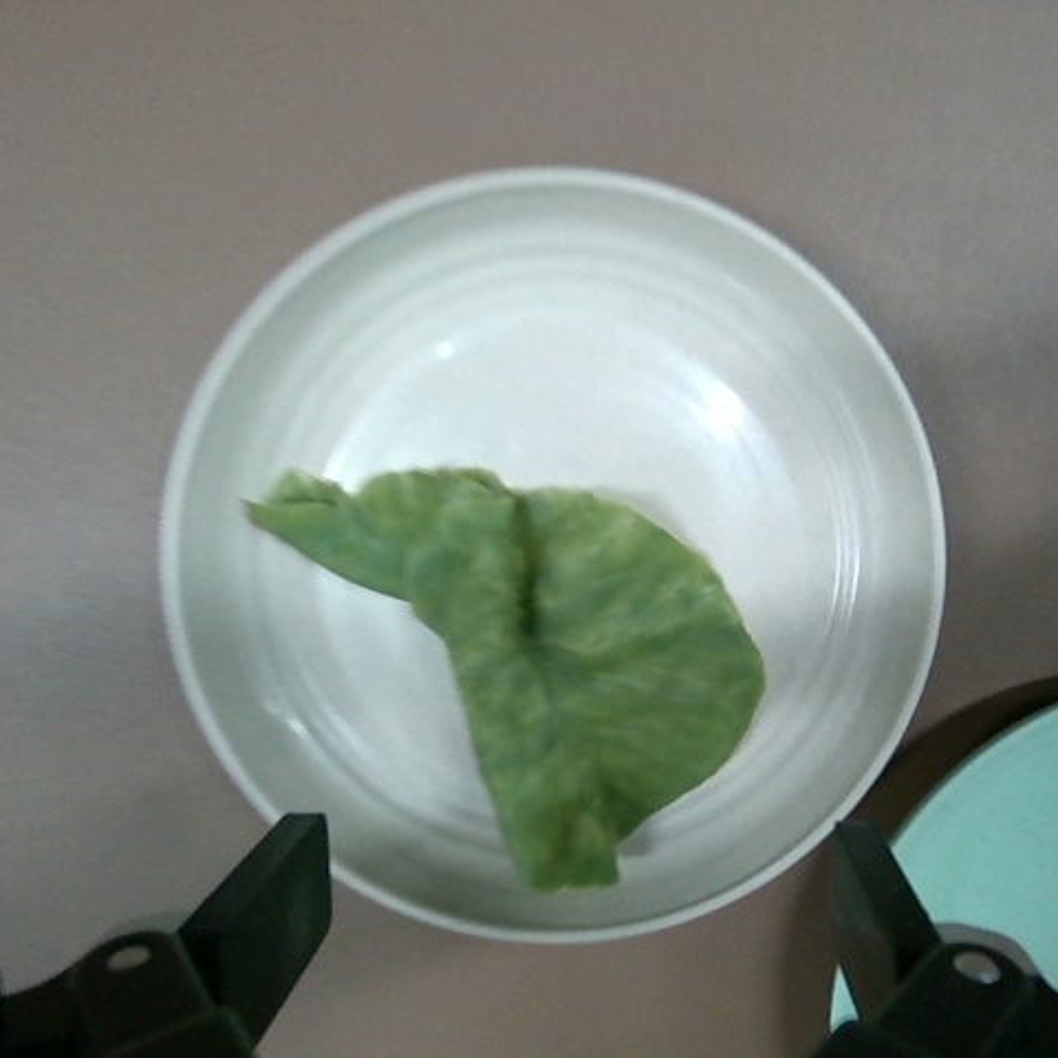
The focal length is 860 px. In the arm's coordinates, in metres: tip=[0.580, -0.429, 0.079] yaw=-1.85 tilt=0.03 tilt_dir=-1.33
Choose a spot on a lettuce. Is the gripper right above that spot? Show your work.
Lettuce: pixel (563, 662)
Spot straight below the gripper: (591, 752)
Offset right in the picture ≈ -0.007 m
Offset up in the picture ≈ 0.025 m
Picture right, in the arm's axes = (cos(yaw), sin(yaw)) = (cos(-1.85), sin(-1.85)) = (-0.276, -0.961)
Picture up, in the arm's axes = (-sin(yaw), cos(yaw)) = (0.961, -0.276)
Move = offset right × picture right + offset up × picture up = -0.007 × (-0.276, -0.961) + 0.025 × (0.961, -0.276) = (0.026, 0.000) m
Target = tip + move = (0.580, -0.429) + (0.026, 0.000) = (0.606, -0.429) m
Length of the move = √(0.026² + 0.000²) = 0.026 m
Lined up (within 0.02 m)? 0.026 ≥ 0.02, so no
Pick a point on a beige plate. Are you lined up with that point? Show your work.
Beige plate: pixel (585, 331)
Spot straight below the gripper: (591, 752)
Offset right in the picture ≈ 0.001 m
Offset up in the picture ≈ 0.114 m
Picture right, in the arm's axes = (cos(yaw), sin(yaw)) = (cos(-1.85), sin(-1.85)) = (-0.276, -0.961)
Picture up, in the arm's axes = (-sin(yaw), cos(yaw)) = (0.961, -0.276)
Move = offset right × picture right + offset up × picture up = 0.001 × (-0.276, -0.961) + 0.114 × (0.961, -0.276) = (0.109, -0.032) m
Target = tip + move = (0.580, -0.429) + (0.109, -0.032) = (0.689, -0.461) m
Length of the move = √(0.109² + (-0.032)²) = 0.114 m
Lined up (within 0.02 m)? 0.114 ≥ 0.02, so no
